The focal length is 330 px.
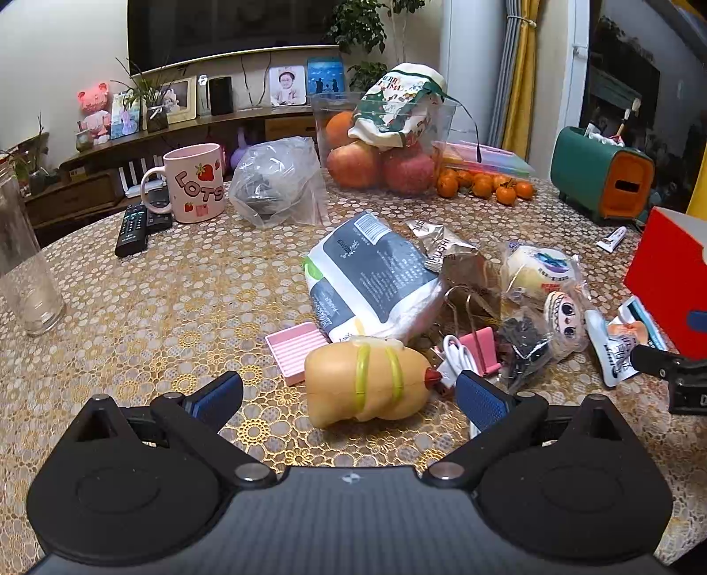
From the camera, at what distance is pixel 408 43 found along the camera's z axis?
137.8cm

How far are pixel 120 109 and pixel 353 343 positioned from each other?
199.4 centimetres

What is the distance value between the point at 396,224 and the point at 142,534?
401 millimetres

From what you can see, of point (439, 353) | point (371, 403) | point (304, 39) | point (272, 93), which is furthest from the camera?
point (272, 93)

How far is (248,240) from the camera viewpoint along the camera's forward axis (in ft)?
1.216

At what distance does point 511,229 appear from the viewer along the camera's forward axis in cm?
41.1

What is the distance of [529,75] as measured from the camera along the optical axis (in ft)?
3.828

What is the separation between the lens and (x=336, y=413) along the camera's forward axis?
16.8 cm

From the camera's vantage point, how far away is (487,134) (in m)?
1.461

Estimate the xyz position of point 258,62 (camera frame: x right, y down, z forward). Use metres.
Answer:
(-0.500, -1.260, 1.426)

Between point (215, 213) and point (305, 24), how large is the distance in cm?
156.7

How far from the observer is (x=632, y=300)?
0.243 metres

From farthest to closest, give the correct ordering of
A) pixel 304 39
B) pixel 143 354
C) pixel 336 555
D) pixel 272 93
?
1. pixel 272 93
2. pixel 304 39
3. pixel 143 354
4. pixel 336 555

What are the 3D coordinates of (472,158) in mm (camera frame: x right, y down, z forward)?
(218, -244, 529)

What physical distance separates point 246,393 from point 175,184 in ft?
1.022

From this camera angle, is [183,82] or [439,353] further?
[183,82]

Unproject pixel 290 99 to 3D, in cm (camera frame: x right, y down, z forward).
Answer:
(-32.5, -106.6, 156.9)

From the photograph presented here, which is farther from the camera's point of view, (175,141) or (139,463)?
(175,141)

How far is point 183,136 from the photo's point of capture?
1.377 m

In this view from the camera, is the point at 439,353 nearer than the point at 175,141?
Yes

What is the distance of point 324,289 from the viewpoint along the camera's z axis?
0.850ft

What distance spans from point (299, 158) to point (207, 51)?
5.093 feet

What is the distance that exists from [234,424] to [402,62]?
185.7 centimetres
